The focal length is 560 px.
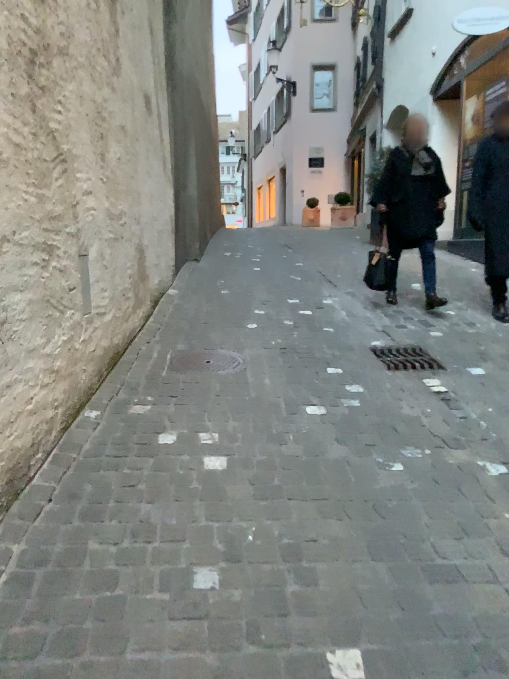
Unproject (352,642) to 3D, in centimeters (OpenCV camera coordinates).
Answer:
(25, 79, 143)

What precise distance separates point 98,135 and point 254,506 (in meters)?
2.19

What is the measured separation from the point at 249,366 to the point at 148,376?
24.4 inches

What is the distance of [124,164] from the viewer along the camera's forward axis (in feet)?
12.3

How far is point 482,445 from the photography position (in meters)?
2.51

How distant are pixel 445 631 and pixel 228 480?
0.94 meters

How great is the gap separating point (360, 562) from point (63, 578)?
2.88 feet

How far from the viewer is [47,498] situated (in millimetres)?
1976

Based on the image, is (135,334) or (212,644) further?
(135,334)

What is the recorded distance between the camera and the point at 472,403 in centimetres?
298

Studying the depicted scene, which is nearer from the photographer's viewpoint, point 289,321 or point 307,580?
point 307,580

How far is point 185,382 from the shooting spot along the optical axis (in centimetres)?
315

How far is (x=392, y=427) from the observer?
2.67m

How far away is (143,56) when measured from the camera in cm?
470

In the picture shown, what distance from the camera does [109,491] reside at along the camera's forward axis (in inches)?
80.8

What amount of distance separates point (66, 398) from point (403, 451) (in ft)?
4.86

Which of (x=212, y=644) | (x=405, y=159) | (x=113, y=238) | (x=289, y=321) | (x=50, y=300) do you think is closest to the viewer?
(x=212, y=644)

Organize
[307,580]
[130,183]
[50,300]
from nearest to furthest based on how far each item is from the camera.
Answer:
1. [307,580]
2. [50,300]
3. [130,183]

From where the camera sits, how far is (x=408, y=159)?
15.8 feet

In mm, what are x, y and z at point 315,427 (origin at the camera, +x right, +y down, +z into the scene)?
(292, 447, 2645)

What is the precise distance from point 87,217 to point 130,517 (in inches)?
61.6

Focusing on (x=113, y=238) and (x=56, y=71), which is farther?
(x=113, y=238)

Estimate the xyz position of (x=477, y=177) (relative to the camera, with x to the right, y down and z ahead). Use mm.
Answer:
(1806, -1245, 4535)
